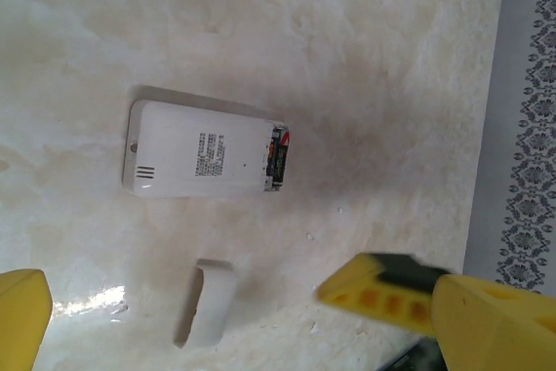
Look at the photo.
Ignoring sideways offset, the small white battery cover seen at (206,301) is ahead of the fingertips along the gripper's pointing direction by 124 millimeters.
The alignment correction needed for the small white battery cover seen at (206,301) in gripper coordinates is 23 millimeters left and 138 millimeters down.
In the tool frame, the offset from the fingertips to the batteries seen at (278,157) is 28 millimeters right, 55 millimeters down and 181 millimeters forward.
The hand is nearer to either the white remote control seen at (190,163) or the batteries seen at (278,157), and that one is the white remote control.
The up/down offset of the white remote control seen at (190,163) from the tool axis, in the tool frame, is 32 millimeters down.
